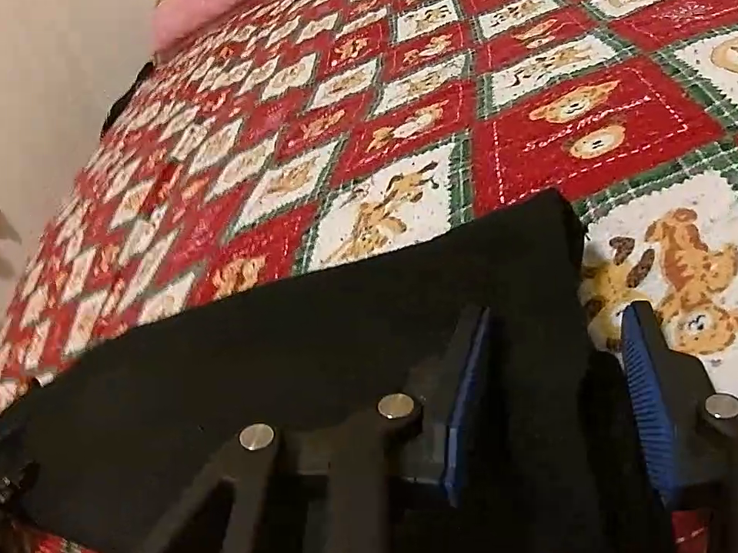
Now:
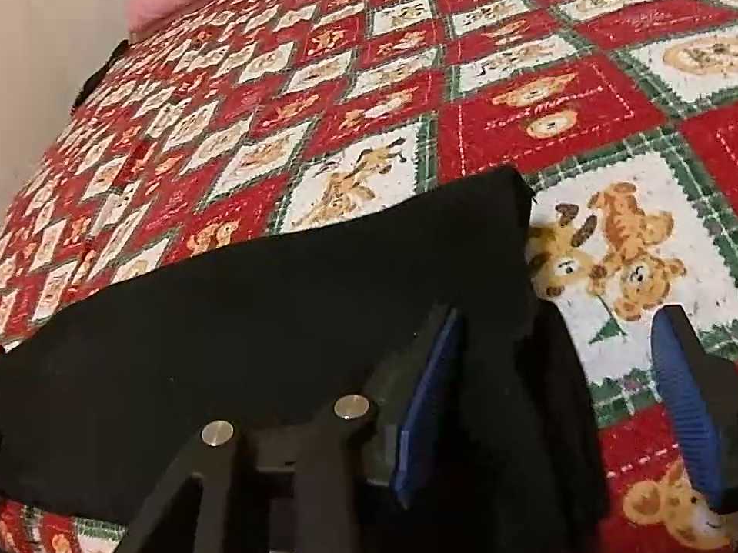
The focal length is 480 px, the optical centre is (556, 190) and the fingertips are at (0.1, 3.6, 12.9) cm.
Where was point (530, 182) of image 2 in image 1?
[579, 212]
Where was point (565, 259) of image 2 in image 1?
[622, 305]
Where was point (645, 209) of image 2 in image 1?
[708, 243]
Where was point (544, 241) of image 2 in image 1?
[599, 283]
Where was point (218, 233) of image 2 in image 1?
[245, 269]
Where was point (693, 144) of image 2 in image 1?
out of view
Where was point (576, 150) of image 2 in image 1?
[627, 172]
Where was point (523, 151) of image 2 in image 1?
[568, 174]
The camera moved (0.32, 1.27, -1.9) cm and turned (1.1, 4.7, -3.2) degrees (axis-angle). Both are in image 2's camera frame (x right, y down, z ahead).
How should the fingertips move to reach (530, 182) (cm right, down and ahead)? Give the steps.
Same point in image 1: (579, 212)
Lens distortion: small
Corrected for the turn = (579, 212) rotated by (-1.1, -4.7, 3.2) degrees = (538, 221)
Shift in y = 221 - 182 = 39 px
Pixels from centre = 221 - 190 = 31 px
Depth = (focal length * move down - pixels from centre * move ahead) / shift = (480 * 1.27 - 31 * (-1.9)) / 39 = (609.6 - (-58.9)) / 39 = 668.5 / 39 = 17.1 cm
Right of the camera = (x - centre x) * depth / focal length = (530 - 556) * 17.1 / 480 = -0.9 cm
Down from the camera = (y - centre y) * depth / focal length = (182 - 190) * 17.1 / 480 = -0.3 cm
From the fingertips = (right, down, depth) - fingertips = (-0.9, -0.3, 17.1) - (0.1, 3.6, 12.9) = (-1.0, -3.9, 4.2) cm
Would the fingertips close on that exact spot? no
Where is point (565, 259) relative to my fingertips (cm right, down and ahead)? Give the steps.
Same point in image 1: (622, 305)
Lens distortion: small
Corrected for the turn = (622, 305) rotated by (-1.1, -4.7, 3.2) degrees = (576, 316)
Shift in y = 316 - 259 = 57 px
Pixels from centre = 316 - 190 = 126 px
Depth = (focal length * move down - pixels from centre * move ahead) / shift = (480 * 1.27 - 126 * (-1.9)) / 57 = (609.6 - (-239.4)) / 57 = 849 / 57 = 14.9 cm
Right of the camera = (x - centre x) * depth / focal length = (565 - 556) * 14.9 / 480 = 0.3 cm
Down from the camera = (y - centre y) * depth / focal length = (259 - 190) * 14.9 / 480 = 2.1 cm
From the fingertips = (right, down, depth) - fingertips = (0.3, 2.1, 14.9) - (0.1, 3.6, 12.9) = (0.2, -1.5, 2.0) cm
Would the fingertips close on that exact spot? no
